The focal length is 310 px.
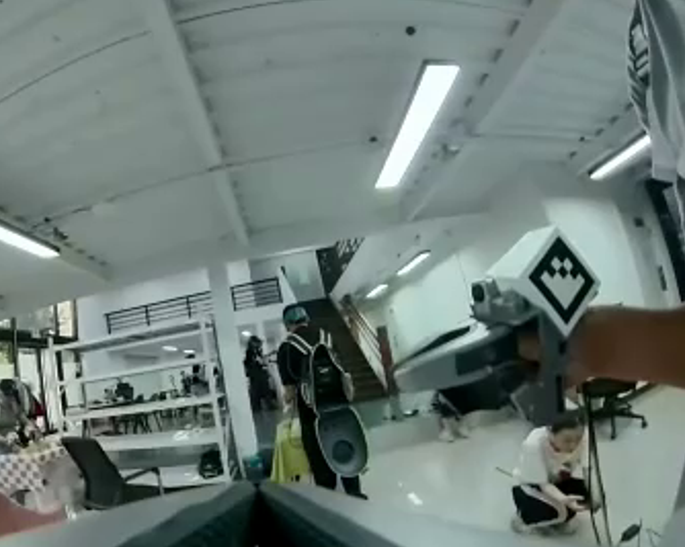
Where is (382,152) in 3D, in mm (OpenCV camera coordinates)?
(351, -997, 2636)

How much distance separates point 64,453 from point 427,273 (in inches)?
211.02

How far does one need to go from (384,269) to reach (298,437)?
362.3cm

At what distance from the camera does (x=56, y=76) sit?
0.980 meters

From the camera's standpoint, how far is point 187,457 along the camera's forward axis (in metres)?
2.563

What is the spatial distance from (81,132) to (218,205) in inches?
55.29

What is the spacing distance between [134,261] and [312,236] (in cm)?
206.6

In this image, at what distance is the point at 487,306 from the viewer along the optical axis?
27.8cm

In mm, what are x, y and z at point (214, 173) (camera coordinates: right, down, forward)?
(-806, -693, 1925)

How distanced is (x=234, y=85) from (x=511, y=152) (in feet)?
8.374

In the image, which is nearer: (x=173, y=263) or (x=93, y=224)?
(x=93, y=224)

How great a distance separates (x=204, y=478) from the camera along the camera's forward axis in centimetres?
221.7

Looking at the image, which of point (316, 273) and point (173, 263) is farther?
point (316, 273)

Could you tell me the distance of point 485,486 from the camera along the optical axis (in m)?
1.900

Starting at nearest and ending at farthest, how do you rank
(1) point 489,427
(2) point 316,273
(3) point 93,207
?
1. (3) point 93,207
2. (1) point 489,427
3. (2) point 316,273

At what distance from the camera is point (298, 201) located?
9.945 feet

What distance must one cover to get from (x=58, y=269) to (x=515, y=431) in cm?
522.0

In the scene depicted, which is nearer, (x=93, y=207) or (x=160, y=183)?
(x=93, y=207)

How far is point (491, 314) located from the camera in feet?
0.874

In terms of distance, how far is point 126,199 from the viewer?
2071 mm

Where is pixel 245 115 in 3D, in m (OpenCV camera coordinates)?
(-0.544, -0.994, 1.800)

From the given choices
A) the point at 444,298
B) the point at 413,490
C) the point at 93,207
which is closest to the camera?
the point at 93,207

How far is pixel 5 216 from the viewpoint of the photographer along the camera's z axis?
1.490 metres
